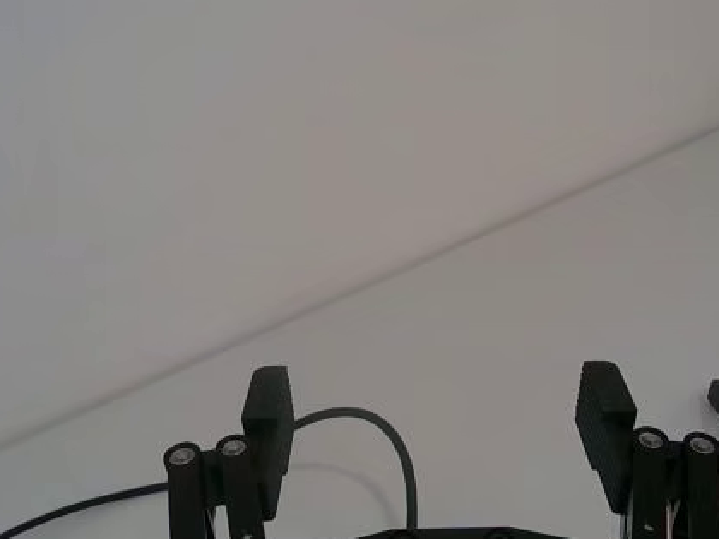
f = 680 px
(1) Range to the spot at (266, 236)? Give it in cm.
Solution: It's about 52.5 centimetres away.
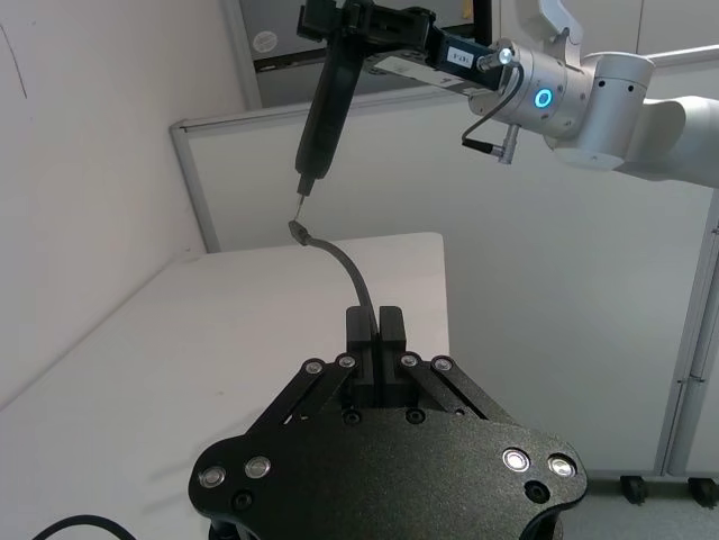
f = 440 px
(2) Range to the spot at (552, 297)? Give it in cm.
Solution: It's about 95.9 centimetres away.
